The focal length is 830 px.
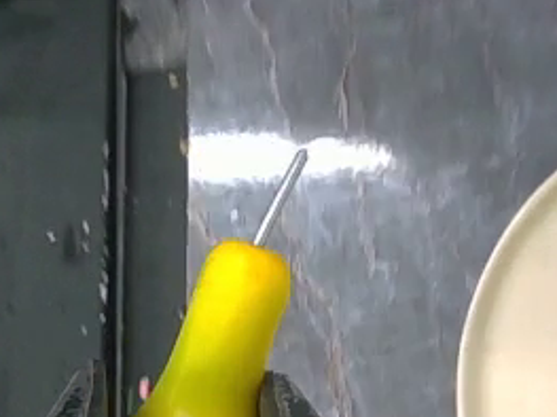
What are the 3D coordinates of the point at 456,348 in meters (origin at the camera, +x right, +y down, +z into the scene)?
(0.066, 0.053, 0.315)

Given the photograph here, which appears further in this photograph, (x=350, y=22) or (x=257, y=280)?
(x=350, y=22)

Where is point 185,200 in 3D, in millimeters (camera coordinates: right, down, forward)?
(-39, -3, 345)

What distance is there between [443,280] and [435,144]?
5.2 cm

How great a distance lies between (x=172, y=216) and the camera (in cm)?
34.5

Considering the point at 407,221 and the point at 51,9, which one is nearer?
the point at 407,221

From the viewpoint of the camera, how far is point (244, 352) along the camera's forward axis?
128mm

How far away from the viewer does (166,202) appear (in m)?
0.347

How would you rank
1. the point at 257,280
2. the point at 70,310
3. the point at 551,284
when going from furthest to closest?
the point at 70,310, the point at 551,284, the point at 257,280

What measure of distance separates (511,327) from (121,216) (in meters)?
0.162

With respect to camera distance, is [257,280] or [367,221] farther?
[367,221]

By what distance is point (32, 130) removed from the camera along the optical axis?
355 mm

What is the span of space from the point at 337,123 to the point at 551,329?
0.112 meters

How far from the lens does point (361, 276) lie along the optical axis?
0.325 metres

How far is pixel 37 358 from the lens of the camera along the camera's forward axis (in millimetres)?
338

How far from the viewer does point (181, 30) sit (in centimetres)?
36.0

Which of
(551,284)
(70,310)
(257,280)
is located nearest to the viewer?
(257,280)

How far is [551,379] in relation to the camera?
11.80 inches

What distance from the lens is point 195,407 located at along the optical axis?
123mm

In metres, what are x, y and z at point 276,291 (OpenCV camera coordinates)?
(0.000, 0.013, 0.133)

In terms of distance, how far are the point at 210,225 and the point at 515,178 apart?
0.119 meters

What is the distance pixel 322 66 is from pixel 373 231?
0.070m
